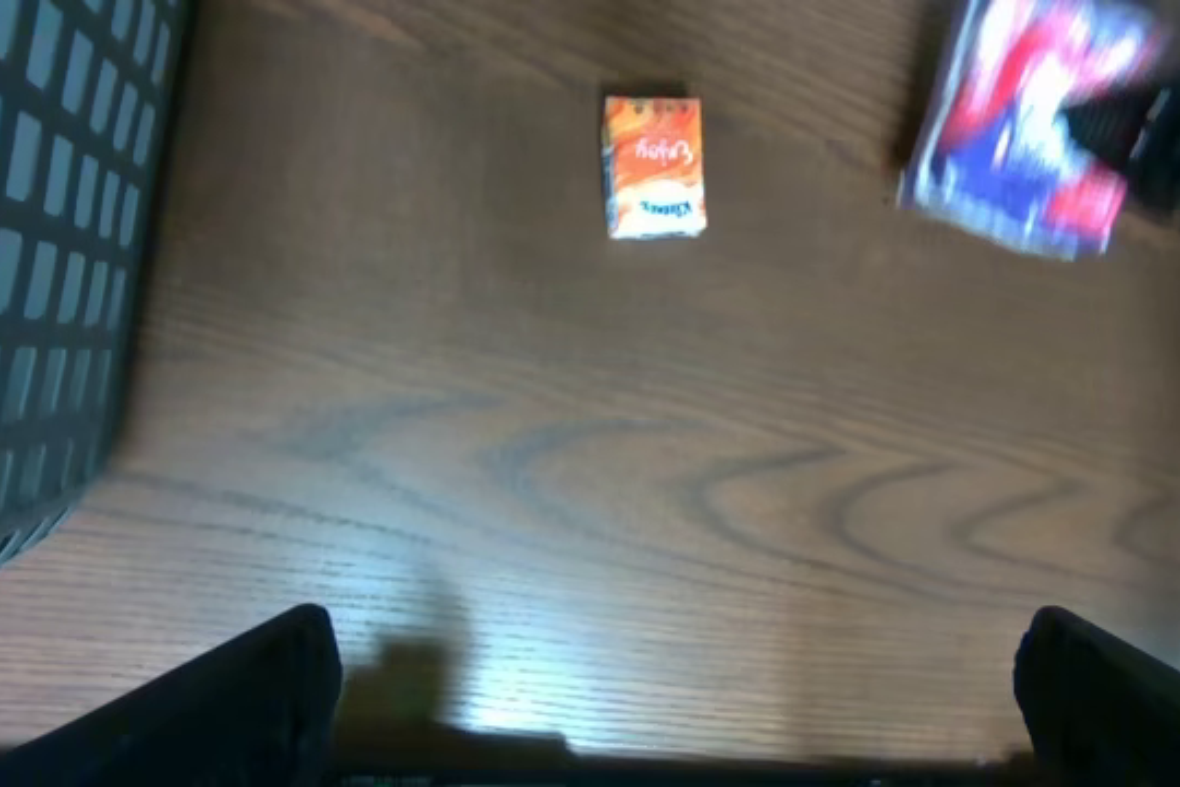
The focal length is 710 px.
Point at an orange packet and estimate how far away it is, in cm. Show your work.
Location: (654, 173)
Edge pixels: (654, 99), (654, 237)
Size in pixels = 237 - 99 = 138 px
Physical size ~ 7.6 cm
Depth = focal length * physical size / size in pixels = 710 * 7.6 / 138 = 39.1 cm
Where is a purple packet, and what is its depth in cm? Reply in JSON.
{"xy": [1004, 175], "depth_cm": 44.0}
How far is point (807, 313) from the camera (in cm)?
45.0
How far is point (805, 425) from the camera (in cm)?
45.1
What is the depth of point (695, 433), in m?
0.433
